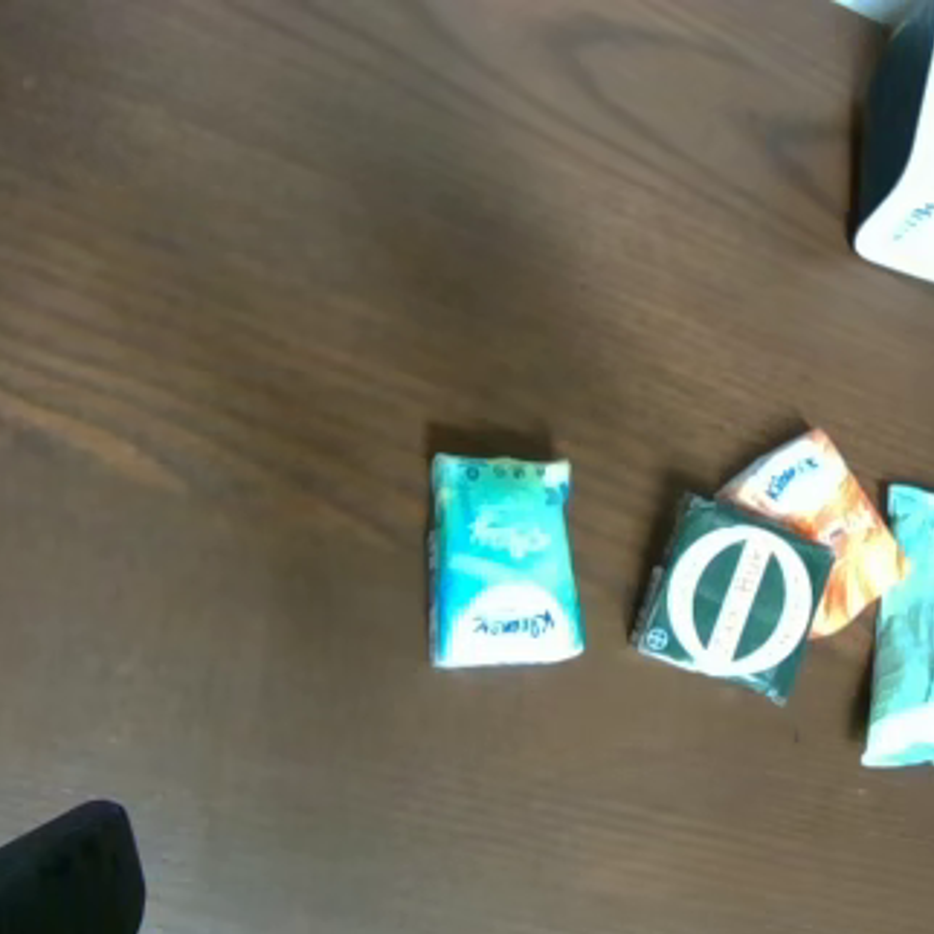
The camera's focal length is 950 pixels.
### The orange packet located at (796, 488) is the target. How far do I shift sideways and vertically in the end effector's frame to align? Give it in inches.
3.4 inches to the right, 3.4 inches down.

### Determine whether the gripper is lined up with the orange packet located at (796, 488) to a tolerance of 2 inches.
No

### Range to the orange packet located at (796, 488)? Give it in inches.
Around 15.3 inches.

